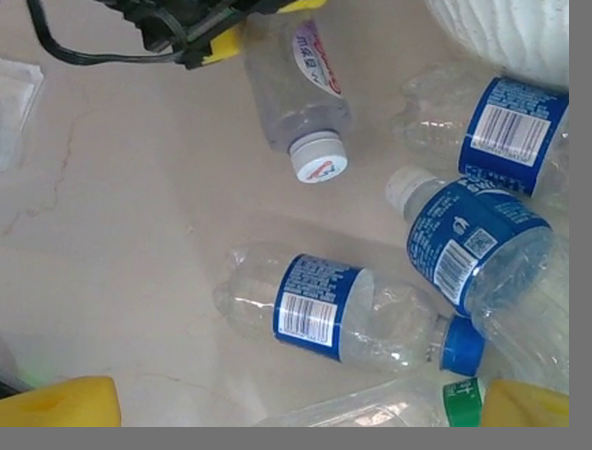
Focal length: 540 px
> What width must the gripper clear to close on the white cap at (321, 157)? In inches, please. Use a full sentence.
The span of the white cap at (321, 157) from edge to edge is 1.3 inches.
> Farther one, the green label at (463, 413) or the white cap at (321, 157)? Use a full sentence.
Of the pair the green label at (463, 413) and the white cap at (321, 157), the one farther out is the white cap.
